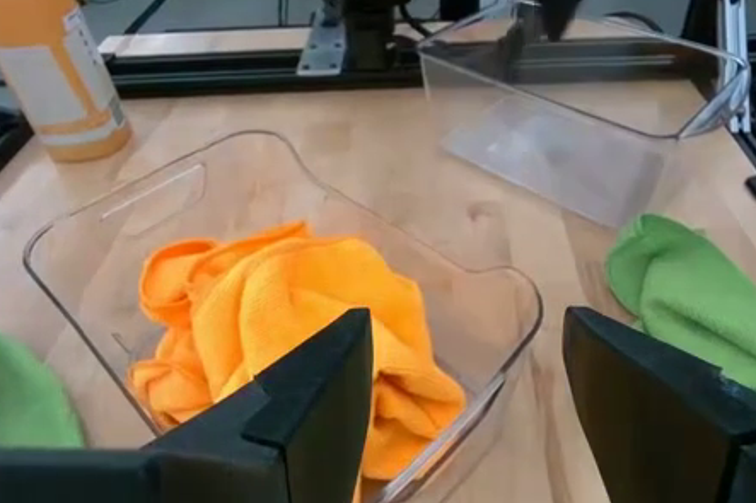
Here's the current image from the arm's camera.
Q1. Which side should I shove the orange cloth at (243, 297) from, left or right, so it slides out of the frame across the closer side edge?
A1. Right

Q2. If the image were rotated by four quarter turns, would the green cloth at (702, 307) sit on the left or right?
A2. Right

